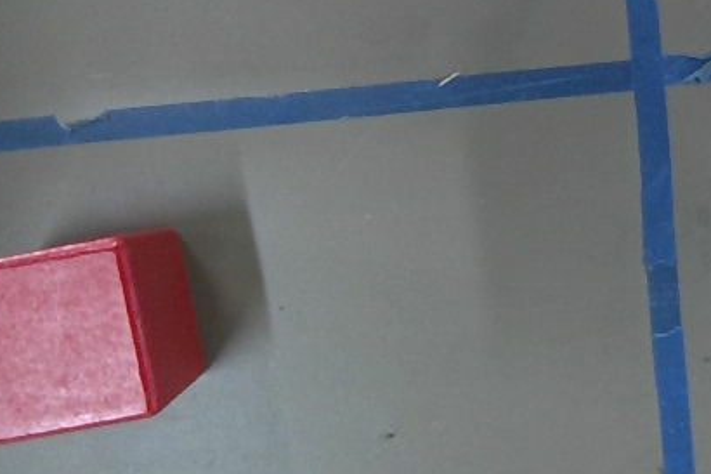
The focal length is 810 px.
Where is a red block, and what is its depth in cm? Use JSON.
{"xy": [77, 332], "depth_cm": 21.3}
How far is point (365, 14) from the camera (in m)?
0.255
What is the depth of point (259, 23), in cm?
25.5
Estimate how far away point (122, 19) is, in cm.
25.5
